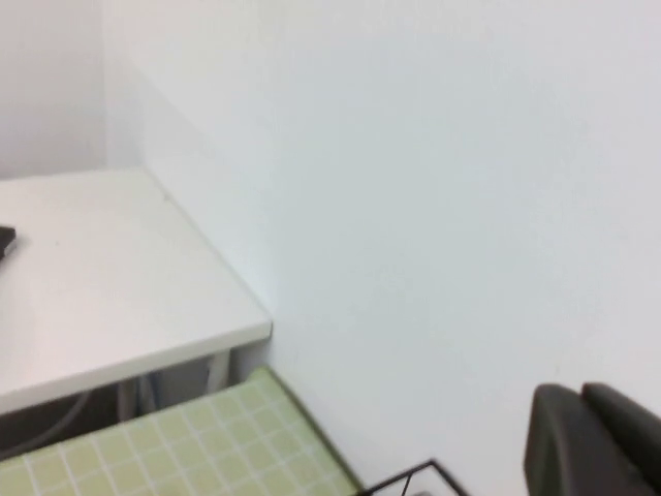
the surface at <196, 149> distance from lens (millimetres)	1112
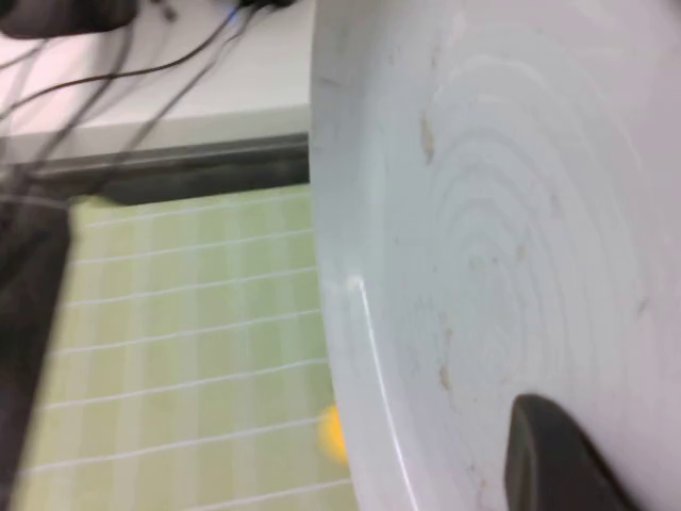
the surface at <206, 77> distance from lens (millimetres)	725
